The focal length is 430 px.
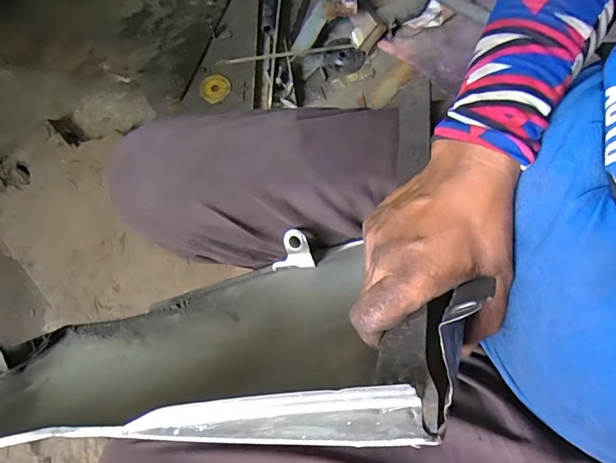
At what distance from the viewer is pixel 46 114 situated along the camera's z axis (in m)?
0.957

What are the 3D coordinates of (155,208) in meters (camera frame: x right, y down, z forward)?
(-0.122, -0.018, 0.350)

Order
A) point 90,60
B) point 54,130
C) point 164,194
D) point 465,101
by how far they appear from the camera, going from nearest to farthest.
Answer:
point 465,101 < point 164,194 < point 54,130 < point 90,60

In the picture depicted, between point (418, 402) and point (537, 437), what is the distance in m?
0.109

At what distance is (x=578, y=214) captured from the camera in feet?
0.754

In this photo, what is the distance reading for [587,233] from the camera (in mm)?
225

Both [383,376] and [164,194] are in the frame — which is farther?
[164,194]

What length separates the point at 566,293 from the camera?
23.3 centimetres

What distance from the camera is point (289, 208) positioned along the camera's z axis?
0.356 meters

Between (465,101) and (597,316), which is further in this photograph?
(465,101)

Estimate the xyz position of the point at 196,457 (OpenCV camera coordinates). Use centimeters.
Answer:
(-6.9, 14.1, 26.7)

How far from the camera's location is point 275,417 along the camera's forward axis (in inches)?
9.87

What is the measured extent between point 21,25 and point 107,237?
0.643 m

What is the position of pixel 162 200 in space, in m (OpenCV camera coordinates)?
(-0.116, -0.024, 0.348)

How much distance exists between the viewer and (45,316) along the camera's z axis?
0.775 m

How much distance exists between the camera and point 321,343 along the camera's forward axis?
337 mm

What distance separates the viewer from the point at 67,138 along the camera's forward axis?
87.0cm

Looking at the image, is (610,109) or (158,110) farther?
(158,110)

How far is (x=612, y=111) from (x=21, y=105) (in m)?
1.085

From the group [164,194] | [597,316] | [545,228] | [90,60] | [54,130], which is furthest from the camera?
[90,60]

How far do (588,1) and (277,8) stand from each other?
78.9 centimetres

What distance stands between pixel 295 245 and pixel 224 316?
3.91 inches

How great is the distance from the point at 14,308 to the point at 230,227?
0.657m
